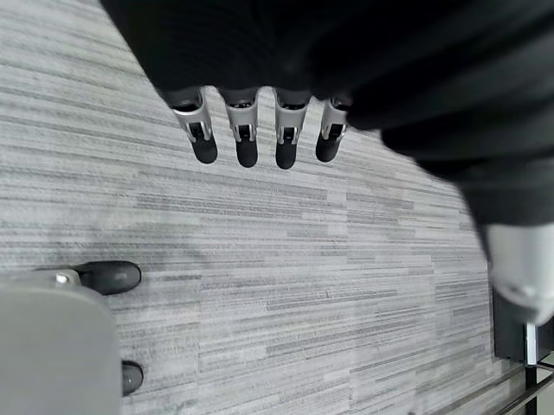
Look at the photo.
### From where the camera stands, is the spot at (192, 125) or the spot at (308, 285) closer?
The spot at (192, 125)

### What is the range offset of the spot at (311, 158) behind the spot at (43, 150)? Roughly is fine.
0.30 m

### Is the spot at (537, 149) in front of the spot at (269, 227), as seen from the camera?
Yep

